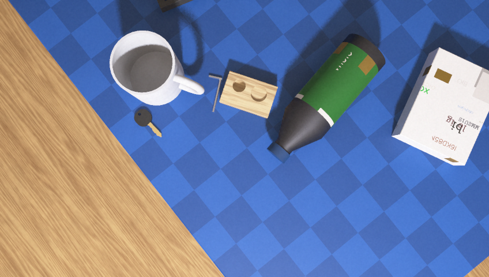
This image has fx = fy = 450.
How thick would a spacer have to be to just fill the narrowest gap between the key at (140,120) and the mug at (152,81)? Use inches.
~0.3 in.
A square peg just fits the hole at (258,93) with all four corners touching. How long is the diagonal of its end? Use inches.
~0.9 in.
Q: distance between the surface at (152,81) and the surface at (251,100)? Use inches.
~5.5 in.
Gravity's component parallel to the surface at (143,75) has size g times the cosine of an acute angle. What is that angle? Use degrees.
~90 degrees.
